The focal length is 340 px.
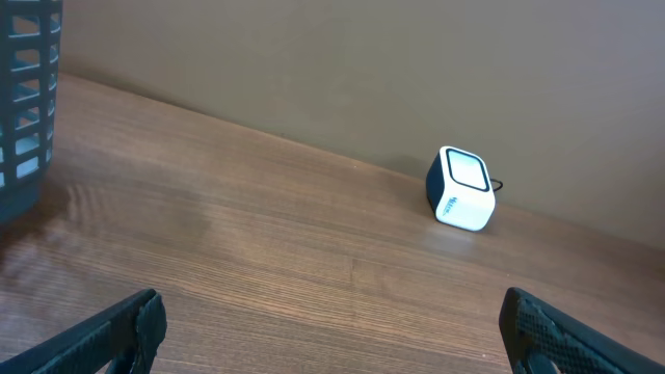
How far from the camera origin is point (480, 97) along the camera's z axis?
59.0 centimetres

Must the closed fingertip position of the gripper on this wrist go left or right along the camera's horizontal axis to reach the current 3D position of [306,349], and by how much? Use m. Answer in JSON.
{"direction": "left", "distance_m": 0.021}

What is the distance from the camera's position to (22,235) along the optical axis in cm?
27.9

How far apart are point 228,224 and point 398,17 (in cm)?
41.0

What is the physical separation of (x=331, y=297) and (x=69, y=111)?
440 mm

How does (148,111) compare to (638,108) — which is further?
(638,108)

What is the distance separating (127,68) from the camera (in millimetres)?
565

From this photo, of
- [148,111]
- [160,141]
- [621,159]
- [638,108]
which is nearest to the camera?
[160,141]

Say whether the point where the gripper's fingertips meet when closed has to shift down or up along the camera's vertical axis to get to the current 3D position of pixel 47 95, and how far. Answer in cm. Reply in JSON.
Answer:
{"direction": "up", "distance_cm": 10.9}

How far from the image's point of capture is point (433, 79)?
22.66 inches

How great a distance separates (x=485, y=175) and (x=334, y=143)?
0.884ft

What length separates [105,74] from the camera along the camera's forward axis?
56.9cm

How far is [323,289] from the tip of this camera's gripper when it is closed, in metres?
0.251

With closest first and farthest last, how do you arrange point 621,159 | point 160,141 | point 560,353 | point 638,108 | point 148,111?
1. point 560,353
2. point 160,141
3. point 148,111
4. point 638,108
5. point 621,159

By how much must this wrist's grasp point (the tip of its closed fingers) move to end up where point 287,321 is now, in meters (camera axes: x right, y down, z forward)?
(-0.039, 0.082, 0.196)

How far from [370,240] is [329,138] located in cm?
25.8

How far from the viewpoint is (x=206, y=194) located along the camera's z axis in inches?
15.86

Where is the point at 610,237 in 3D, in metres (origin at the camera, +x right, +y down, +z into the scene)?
(0.598, 0.106, 0.719)

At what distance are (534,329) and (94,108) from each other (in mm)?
587

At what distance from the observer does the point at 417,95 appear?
0.589m

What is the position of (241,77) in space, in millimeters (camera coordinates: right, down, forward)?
(-156, -189, 573)

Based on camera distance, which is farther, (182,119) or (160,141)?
(182,119)

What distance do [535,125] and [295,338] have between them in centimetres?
57.8

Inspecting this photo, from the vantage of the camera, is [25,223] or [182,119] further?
[182,119]

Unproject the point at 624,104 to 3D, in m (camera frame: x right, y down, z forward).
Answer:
(0.522, -0.150, 0.596)

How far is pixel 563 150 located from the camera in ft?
2.098

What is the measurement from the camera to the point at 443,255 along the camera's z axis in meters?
0.456
